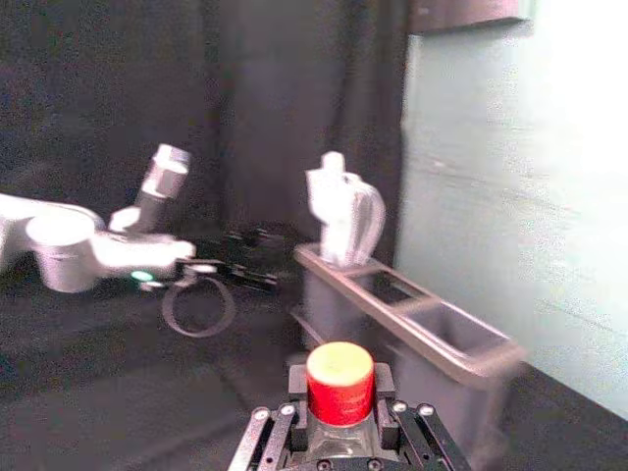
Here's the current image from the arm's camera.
Where along the depth axis is pixel x=47, y=125, counting from the camera?
(A) 1.027 m
(B) 0.723 m
B

Give me the direct distance from the red cap at x=339, y=378 to pixel x=203, y=105.
(A) 0.385 m
(B) 0.795 m
(C) 1.643 m
B

Say which is nearer to the lens: pixel x=217, y=131 or the red cap at x=339, y=378.
(A) the red cap at x=339, y=378
(B) pixel x=217, y=131
A

please estimate depth for pixel x=527, y=123
(A) 0.528 m
(B) 0.370 m
(C) 0.754 m
C

Depth comparison between pixel x=203, y=105 and pixel x=320, y=255: which is farther?
(A) pixel x=203, y=105
(B) pixel x=320, y=255
A

Based on this photo, what's the distance between pixel x=483, y=308 and pixel x=527, y=123?
(A) 0.424 m
(B) 0.299 m
A

What depth would a depth sensor at the camera report for pixel x=494, y=300?
(A) 0.525 m
(B) 0.880 m
B

